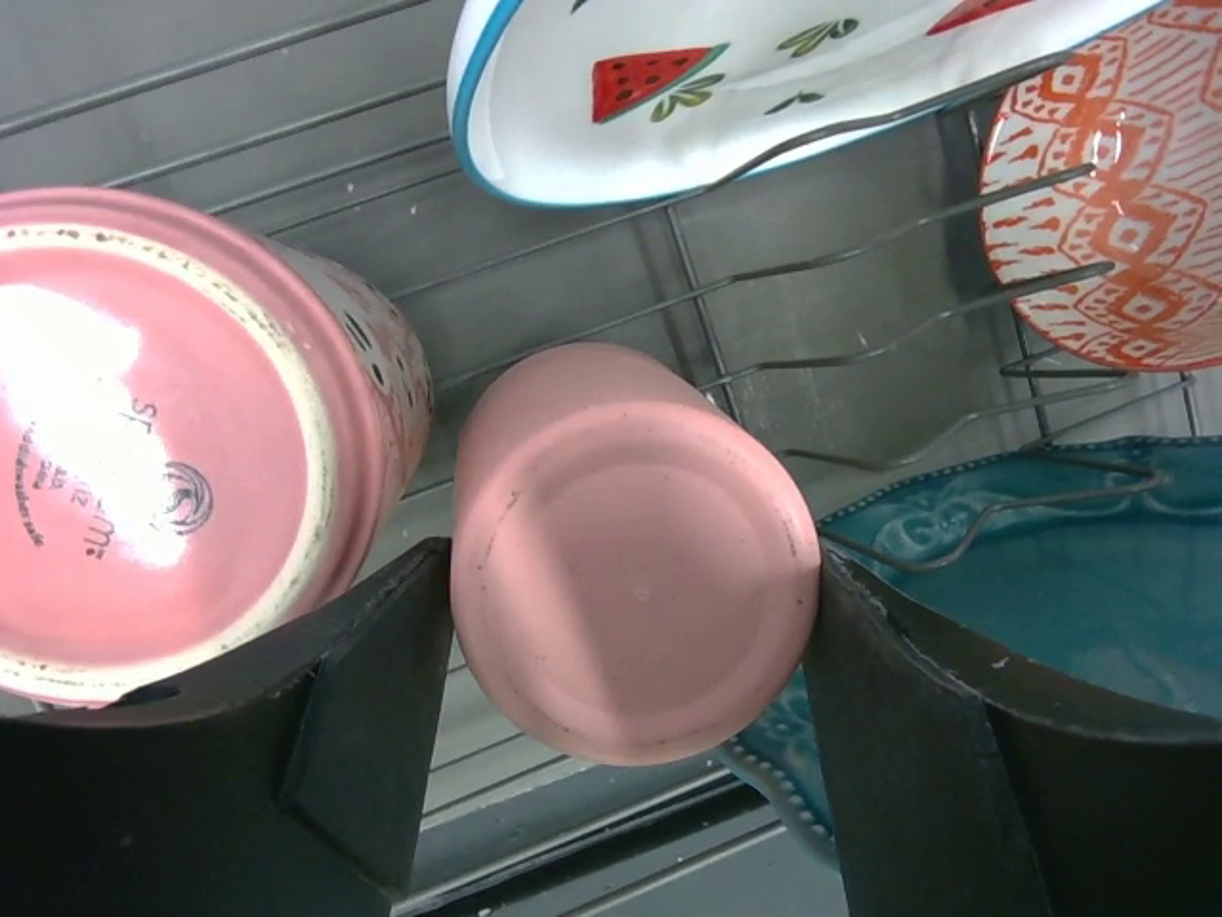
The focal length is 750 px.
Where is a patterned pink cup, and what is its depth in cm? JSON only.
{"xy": [174, 440], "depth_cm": 11.8}
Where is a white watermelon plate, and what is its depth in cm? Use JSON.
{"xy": [766, 77], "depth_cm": 19.7}
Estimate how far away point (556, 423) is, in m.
0.12
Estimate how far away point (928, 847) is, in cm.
7.8
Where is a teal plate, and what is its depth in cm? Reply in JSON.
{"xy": [1032, 575], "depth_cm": 21.9}
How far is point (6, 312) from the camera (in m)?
0.11
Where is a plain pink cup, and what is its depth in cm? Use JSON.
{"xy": [632, 554], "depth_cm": 12.0}
